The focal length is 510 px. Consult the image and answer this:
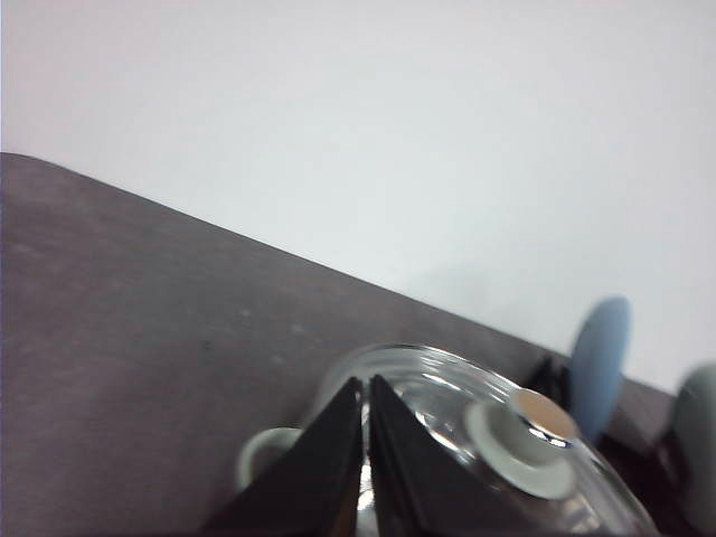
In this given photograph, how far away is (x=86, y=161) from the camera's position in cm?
71.8

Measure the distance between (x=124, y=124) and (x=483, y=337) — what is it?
2.087ft

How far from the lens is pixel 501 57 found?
69.2 cm

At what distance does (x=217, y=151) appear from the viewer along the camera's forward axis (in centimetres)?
72.4

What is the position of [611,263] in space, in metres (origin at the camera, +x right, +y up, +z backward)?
(0.405, 0.007, -0.867)

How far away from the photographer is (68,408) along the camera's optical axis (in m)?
0.40

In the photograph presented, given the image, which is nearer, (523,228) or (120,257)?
(120,257)

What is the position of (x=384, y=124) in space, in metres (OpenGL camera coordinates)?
(0.017, 0.204, -0.723)

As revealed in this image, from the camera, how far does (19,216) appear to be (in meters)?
0.58

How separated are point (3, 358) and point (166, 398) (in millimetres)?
128

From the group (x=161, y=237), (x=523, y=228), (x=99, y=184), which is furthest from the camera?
(x=523, y=228)

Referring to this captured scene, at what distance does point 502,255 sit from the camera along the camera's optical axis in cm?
84.3

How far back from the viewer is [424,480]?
79 mm

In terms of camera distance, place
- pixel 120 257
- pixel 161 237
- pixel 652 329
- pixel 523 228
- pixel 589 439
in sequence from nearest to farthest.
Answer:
pixel 589 439
pixel 120 257
pixel 161 237
pixel 523 228
pixel 652 329

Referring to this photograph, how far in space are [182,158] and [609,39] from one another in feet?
2.00

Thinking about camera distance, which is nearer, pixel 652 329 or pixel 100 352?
pixel 100 352

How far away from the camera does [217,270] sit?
674 mm

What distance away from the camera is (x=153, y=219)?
2.345 ft

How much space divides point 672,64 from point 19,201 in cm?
87.2

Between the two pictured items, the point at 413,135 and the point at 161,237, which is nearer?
the point at 161,237

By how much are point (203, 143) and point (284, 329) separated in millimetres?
298

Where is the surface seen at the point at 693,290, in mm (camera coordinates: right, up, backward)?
(570, -40, -909)

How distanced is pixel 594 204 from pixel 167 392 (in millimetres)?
676
